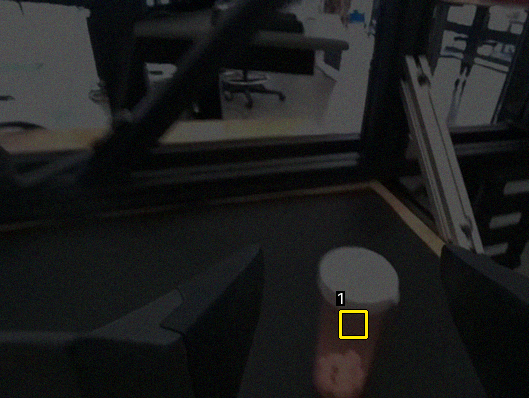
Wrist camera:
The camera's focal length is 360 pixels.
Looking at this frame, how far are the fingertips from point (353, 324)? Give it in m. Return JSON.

{"value_m": 0.024}

